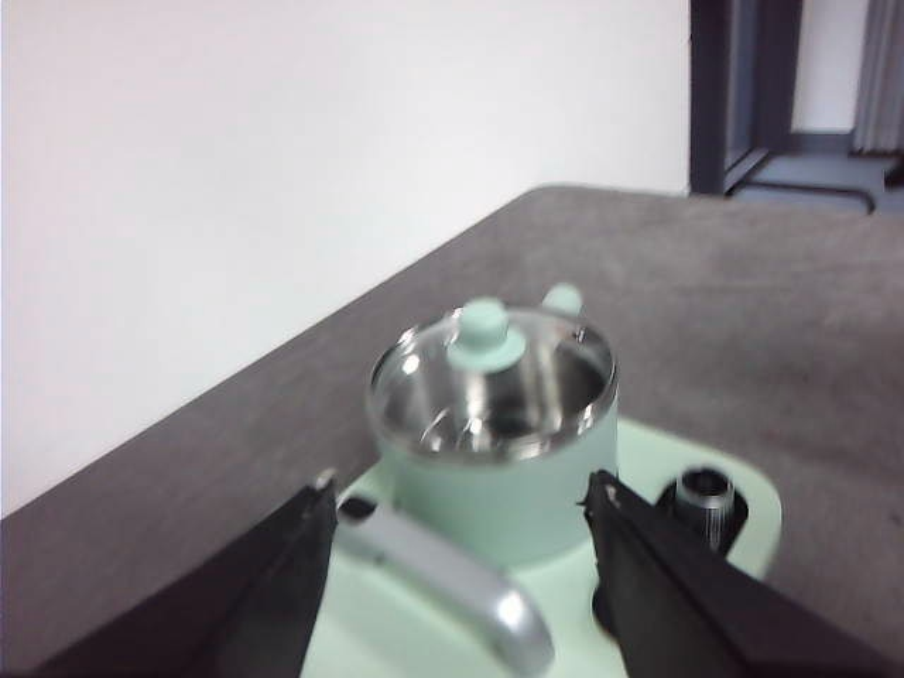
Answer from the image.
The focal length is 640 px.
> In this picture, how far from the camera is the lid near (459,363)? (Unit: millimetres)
397 millimetres.
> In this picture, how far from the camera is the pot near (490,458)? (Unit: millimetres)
346 millimetres.
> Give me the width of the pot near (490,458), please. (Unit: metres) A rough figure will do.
0.15 metres.
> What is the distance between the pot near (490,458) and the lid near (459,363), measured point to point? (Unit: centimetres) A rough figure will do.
7 centimetres.
